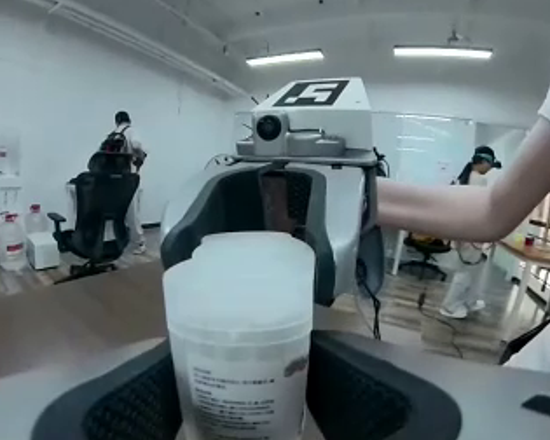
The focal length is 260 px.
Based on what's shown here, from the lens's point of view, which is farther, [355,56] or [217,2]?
[355,56]

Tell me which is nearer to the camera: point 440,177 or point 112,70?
point 112,70

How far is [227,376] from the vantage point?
0.070 meters

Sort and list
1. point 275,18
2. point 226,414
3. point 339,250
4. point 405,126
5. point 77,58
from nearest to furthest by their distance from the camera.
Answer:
point 226,414 < point 339,250 < point 77,58 < point 275,18 < point 405,126

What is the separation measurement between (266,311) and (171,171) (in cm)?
434.2

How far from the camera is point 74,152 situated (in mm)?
2507

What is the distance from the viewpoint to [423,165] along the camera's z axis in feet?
13.104

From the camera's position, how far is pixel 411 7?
2.743 metres

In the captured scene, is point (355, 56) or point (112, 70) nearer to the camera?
point (112, 70)

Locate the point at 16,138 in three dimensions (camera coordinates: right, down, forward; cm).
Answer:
(-262.1, -81.8, 188.1)

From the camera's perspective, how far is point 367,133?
0.165 m

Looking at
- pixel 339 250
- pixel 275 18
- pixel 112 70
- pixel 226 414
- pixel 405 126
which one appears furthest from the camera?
pixel 405 126

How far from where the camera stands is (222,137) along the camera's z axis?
5.093 metres

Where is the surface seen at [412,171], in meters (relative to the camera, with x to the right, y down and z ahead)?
(2.238, -0.751, 4.049)

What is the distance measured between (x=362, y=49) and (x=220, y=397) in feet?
17.135

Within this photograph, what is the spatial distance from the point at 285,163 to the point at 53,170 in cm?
330.1

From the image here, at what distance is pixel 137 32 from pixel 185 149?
2.056 meters

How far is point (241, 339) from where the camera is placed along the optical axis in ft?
0.225

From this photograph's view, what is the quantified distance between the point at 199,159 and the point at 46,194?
2.700 meters

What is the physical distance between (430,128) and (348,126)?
471.5cm

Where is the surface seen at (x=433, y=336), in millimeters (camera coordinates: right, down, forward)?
(1332, 964, 1983)

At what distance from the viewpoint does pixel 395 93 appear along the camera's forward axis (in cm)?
402.3

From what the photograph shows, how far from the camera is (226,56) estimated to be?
4402 mm
